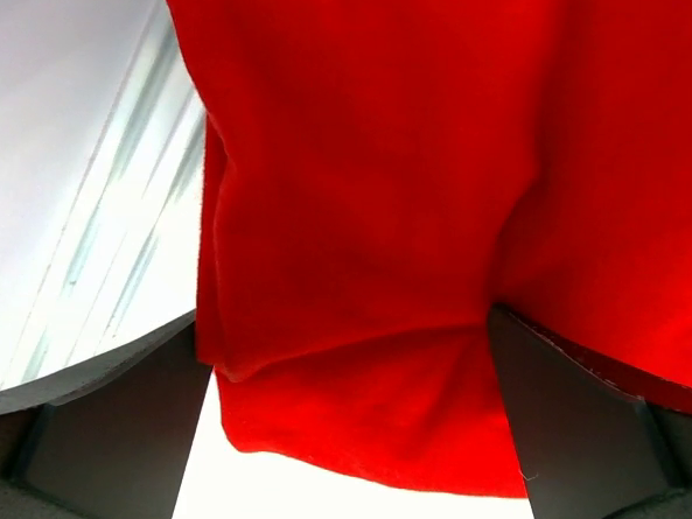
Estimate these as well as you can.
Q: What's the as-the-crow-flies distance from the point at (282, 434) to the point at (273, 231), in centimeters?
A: 7.0 centimeters.
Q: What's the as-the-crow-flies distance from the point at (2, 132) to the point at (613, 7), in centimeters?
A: 21.9 centimeters.
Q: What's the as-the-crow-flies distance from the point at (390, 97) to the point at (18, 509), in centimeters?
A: 10.9 centimeters.
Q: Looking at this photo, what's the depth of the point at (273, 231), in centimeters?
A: 12.4 centimeters.
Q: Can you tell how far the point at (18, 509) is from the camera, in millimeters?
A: 66 millimeters.
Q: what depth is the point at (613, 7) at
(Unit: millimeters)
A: 107 millimeters.
